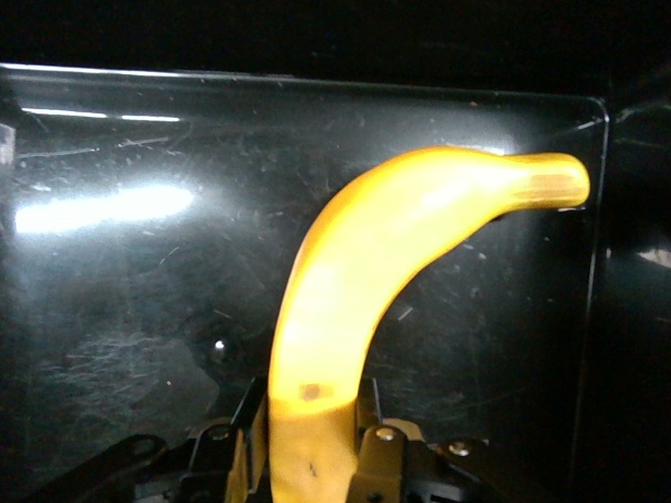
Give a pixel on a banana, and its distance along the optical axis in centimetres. [363, 275], 13.2 cm
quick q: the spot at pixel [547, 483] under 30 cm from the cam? yes
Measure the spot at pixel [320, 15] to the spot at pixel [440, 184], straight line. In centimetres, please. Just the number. 6.1
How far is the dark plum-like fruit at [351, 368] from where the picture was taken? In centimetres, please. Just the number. not in view
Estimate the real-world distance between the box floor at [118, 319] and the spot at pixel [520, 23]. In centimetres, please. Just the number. 17.7
